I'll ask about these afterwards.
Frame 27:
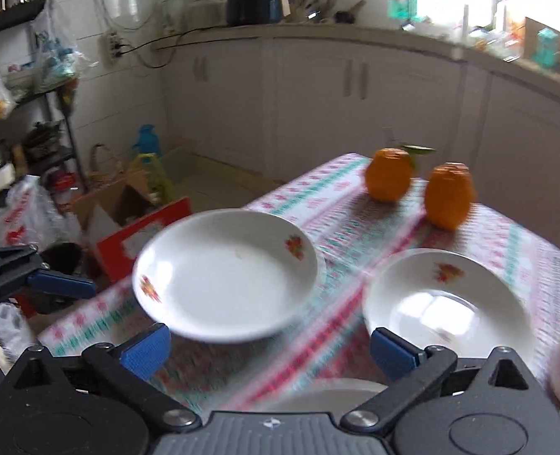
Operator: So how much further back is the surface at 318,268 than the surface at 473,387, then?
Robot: Around 22.3 cm.
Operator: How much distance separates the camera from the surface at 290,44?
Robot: Around 108.7 cm.
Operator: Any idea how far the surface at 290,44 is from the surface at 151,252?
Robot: Around 110.4 cm.
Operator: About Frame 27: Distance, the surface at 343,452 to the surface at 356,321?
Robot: Around 24.4 cm.
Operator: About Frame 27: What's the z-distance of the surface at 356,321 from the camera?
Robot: Around 27.4 cm.
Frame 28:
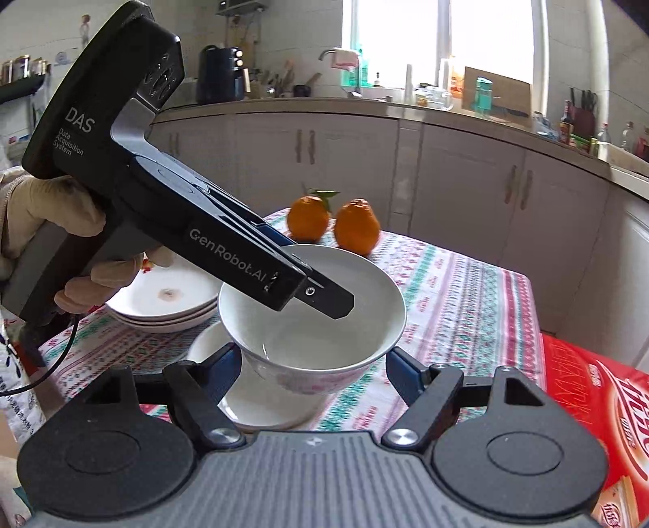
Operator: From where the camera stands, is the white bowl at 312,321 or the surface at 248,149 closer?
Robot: The white bowl at 312,321.
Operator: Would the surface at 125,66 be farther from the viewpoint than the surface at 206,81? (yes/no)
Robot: No.
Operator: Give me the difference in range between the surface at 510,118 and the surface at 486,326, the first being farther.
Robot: Around 65.9 cm.
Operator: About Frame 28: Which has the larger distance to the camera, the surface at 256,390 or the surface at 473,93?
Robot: The surface at 473,93.
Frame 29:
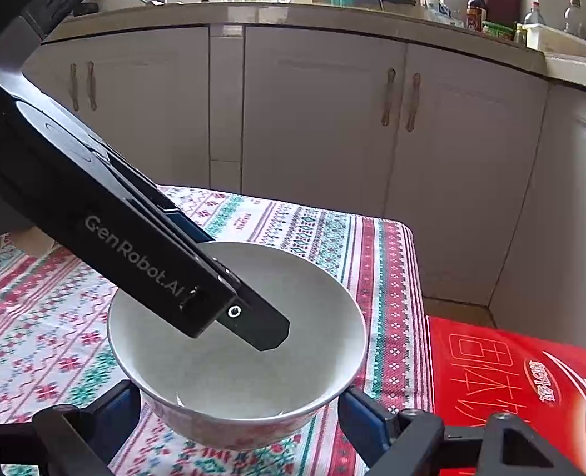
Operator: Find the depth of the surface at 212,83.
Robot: Around 98.1 cm.
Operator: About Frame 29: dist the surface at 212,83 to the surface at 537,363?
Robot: Around 93.4 cm.
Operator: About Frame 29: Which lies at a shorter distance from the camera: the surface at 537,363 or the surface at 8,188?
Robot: The surface at 8,188.
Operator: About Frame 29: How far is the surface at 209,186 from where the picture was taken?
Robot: Around 111.0 cm.
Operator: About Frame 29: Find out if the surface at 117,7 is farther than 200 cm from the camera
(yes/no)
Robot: No.
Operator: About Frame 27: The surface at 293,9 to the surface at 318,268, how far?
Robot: Around 149.3 cm.
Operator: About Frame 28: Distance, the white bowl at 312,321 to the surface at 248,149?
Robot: Around 129.5 cm.
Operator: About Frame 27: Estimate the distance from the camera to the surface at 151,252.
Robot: Around 30.6 cm.
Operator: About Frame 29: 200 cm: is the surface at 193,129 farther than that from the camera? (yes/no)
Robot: No.
